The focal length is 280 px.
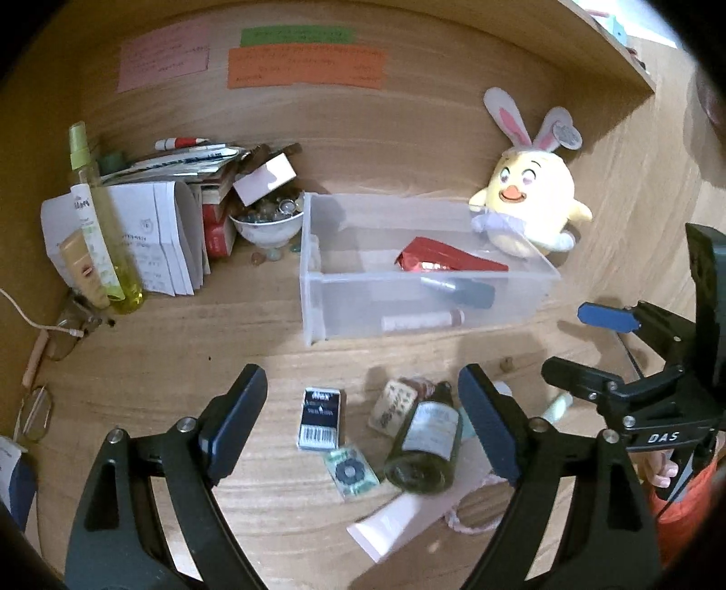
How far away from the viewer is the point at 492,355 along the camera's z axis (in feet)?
0.821

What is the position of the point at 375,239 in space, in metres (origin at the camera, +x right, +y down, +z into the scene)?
(0.017, -0.071, 0.363)

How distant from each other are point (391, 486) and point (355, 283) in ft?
0.481

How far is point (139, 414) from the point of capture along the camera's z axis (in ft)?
0.524

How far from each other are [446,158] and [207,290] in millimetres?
394

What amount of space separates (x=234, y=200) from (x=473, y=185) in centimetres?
38.5

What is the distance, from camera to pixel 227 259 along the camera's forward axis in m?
0.328

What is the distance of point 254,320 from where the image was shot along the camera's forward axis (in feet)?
0.846

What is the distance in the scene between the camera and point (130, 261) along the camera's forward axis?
0.233 m

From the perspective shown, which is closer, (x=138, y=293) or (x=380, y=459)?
(x=380, y=459)

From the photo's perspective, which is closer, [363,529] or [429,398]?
[363,529]

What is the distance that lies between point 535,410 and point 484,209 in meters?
0.272

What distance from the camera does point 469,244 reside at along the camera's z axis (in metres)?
0.393

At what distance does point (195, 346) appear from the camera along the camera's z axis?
224 millimetres

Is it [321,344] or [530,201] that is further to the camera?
[530,201]

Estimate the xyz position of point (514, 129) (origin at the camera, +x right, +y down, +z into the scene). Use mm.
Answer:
(241, -260, 338)

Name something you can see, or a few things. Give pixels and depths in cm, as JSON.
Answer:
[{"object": "red packet", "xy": [447, 261], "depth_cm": 31.0}, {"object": "white tube", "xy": [422, 320], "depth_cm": 25.3}, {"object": "dark green bottle", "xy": [427, 445], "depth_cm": 13.2}, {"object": "dark cylinder", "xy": [458, 291], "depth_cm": 22.9}, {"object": "bench", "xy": [191, 359], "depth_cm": 21.2}, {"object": "pale pink tube", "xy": [409, 515], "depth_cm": 13.5}]

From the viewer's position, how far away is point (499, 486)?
0.150 m
